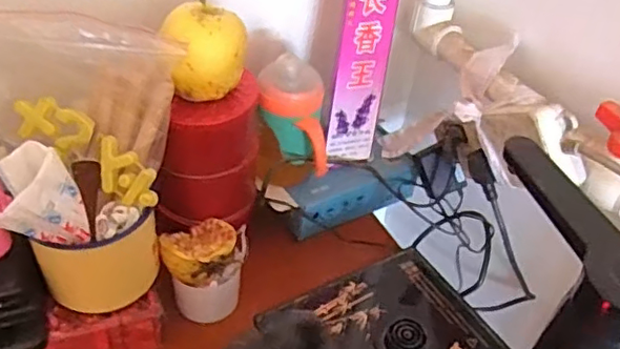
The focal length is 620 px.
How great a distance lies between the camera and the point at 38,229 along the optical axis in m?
0.435

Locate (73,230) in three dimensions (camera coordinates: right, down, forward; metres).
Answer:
(-0.172, 0.041, 0.453)

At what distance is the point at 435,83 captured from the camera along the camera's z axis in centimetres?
83.1

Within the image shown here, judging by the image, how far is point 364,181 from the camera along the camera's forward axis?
69.1 centimetres

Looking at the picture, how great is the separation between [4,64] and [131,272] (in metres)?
0.196

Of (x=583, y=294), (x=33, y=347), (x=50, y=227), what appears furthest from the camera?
(x=33, y=347)

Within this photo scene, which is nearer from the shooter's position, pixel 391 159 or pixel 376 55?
pixel 376 55

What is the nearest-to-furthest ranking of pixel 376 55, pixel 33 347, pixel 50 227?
pixel 50 227 < pixel 33 347 < pixel 376 55

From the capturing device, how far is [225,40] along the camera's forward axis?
49.6cm

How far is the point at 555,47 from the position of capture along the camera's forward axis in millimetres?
623

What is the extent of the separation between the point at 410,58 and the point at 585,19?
0.252 metres

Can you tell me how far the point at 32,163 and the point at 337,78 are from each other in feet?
1.040

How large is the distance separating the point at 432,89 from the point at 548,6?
0.761 feet

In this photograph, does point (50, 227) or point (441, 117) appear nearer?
point (50, 227)

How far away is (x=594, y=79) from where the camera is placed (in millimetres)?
593

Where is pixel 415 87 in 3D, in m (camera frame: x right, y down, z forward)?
(0.142, -0.116, 0.838)

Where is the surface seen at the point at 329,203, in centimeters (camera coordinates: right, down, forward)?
(2.1, 3.1, 66.9)

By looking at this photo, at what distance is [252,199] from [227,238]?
6.1 cm

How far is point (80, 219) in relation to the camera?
0.452 metres

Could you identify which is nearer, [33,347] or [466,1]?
[33,347]

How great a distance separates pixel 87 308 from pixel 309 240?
249 mm

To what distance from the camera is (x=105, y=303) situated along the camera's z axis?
0.530 m

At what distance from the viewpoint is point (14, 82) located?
0.490 m
